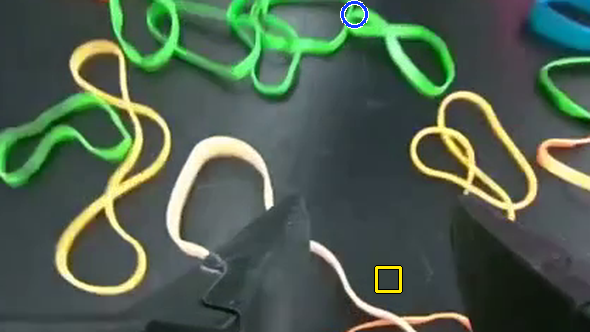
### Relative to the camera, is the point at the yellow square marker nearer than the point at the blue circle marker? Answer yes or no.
Yes

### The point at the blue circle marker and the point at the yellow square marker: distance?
153 mm

